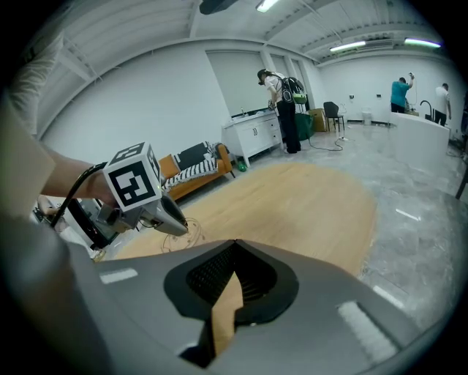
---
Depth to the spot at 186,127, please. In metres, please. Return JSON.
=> {"value_m": 1.66}
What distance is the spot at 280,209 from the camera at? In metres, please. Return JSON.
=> {"value_m": 0.27}
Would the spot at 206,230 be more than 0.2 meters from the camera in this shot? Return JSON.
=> {"value": true}
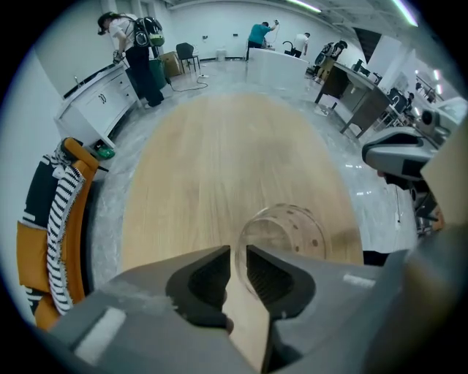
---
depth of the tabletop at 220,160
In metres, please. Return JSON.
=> {"value_m": 0.21}
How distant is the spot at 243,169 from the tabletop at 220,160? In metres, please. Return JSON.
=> {"value_m": 0.05}
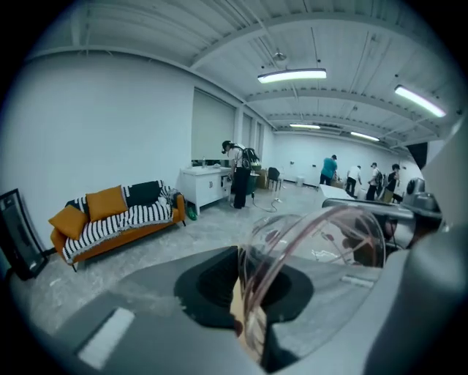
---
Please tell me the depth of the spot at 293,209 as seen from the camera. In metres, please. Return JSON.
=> {"value_m": 2.39}
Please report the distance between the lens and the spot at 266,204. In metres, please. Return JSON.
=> {"value_m": 2.61}
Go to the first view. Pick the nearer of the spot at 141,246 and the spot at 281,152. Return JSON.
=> {"value": "spot at 141,246"}
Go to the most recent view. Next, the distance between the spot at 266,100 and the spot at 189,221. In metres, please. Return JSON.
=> {"value_m": 3.35}
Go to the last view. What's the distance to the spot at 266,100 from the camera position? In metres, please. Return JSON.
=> {"value_m": 2.37}
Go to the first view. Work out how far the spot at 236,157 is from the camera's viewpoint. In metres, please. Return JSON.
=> {"value_m": 2.20}
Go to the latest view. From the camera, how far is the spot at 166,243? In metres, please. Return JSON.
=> {"value_m": 1.19}
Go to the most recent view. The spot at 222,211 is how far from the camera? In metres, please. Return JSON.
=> {"value_m": 2.12}
